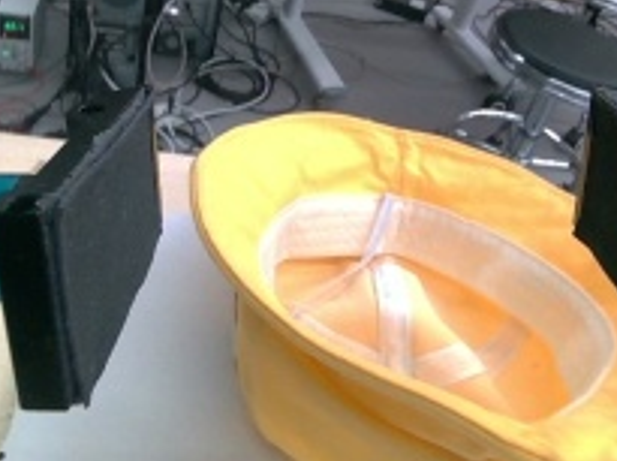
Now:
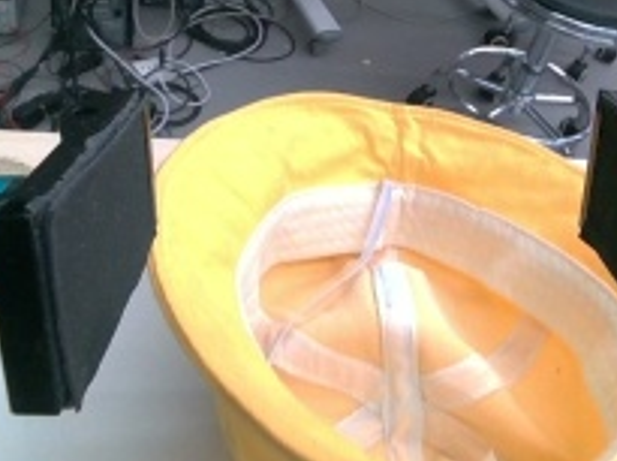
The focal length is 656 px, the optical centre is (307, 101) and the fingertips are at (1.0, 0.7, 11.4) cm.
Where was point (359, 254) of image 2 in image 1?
[361, 257]
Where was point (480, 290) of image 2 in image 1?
[468, 295]
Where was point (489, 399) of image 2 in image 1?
[472, 380]
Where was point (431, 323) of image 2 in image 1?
[424, 315]
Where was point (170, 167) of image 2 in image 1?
[200, 161]
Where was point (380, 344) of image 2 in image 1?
[378, 330]
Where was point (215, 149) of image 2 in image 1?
[241, 150]
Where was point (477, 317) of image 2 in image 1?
[464, 317]
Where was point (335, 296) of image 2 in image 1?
[339, 289]
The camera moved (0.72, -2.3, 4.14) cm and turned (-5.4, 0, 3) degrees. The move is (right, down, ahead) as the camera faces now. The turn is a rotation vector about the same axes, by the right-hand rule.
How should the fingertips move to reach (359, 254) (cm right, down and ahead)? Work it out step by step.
In image 1: (361, 257)
Lens distortion: small
With the camera's turn undone = (361, 257) rotated by (5.4, 0, -3) degrees = (366, 190)
Disparity in y = 190 - 254 = -64 px
Pixels from centre = 190 - 101 = 89 px
Depth = (focal length * move down - pixels from centre * move ahead) / disparity = (656 * (-2.3) - 89 * 4.14) / (-64) = (-1508.8 - 368.46) / (-64) = -1877.26 / (-64) = 29.3 cm
Right of the camera = (x - centre x) * depth / focal length = (359 - 307) * 29.3 / 656 = 2.3 cm
Down from the camera = (y - centre y) * depth / focal length = (254 - 101) * 29.3 / 656 = 6.8 cm
Offset = (right, down, depth) - fingertips = (2.3, 6.8, 29.3) - (1.0, 0.7, 11.4) = (1.3, 6.1, 17.9) cm
Is that point where the fingertips would close? no
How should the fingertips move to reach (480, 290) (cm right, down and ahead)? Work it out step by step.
In image 1: (468, 295)
Lens distortion: small
With the camera's turn undone = (468, 295) rotated by (5.4, 0, -3) degrees = (473, 221)
Disparity in y = 221 - 290 = -69 px
Pixels from centre = 221 - 101 = 120 px
Depth = (focal length * move down - pixels from centre * move ahead) / disparity = (656 * (-2.3) - 120 * 4.14) / (-69) = (-1508.8 - 496.8) / (-69) = -2005.6 / (-69) = 29.1 cm
Right of the camera = (x - centre x) * depth / focal length = (480 - 307) * 29.1 / 656 = 7.7 cm
Down from the camera = (y - centre y) * depth / focal length = (290 - 101) * 29.1 / 656 = 8.4 cm
Offset = (right, down, depth) - fingertips = (7.7, 8.4, 29.1) - (1.0, 0.7, 11.4) = (6.7, 7.7, 17.7) cm
Is that point where the fingertips would close? no
